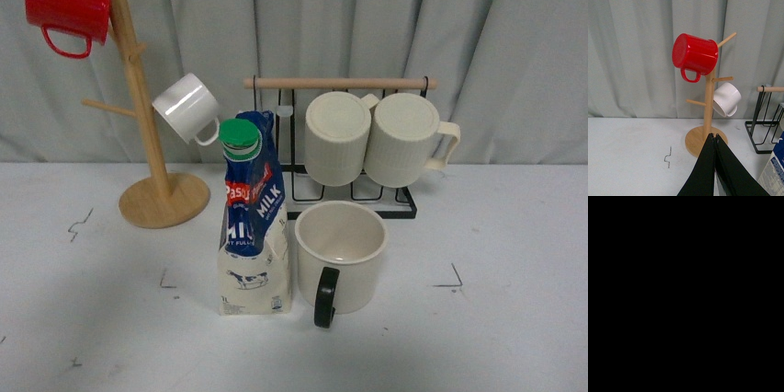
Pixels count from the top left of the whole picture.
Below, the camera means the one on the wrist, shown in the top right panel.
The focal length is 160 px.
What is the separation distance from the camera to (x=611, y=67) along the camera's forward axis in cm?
46.0

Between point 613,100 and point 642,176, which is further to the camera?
point 613,100

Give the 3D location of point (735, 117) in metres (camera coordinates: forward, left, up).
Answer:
(0.561, -0.174, -0.070)

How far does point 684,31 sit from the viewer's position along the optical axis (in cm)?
38.6

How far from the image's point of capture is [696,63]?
0.306 meters

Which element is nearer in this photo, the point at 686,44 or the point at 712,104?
the point at 686,44

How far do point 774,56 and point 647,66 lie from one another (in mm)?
345

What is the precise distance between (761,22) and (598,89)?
1.549 feet

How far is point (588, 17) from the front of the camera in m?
0.380

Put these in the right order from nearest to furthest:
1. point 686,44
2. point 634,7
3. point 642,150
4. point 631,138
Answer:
point 686,44 < point 634,7 < point 642,150 < point 631,138

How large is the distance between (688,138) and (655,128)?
12.3cm

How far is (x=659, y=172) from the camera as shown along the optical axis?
1.305 ft

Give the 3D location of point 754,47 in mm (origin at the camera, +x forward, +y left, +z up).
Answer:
(401, -173, 127)

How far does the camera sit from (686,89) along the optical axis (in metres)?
0.479

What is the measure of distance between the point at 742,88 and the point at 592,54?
16.36 inches

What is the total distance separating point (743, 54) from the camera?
1.347ft

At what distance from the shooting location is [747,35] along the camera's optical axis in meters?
0.383
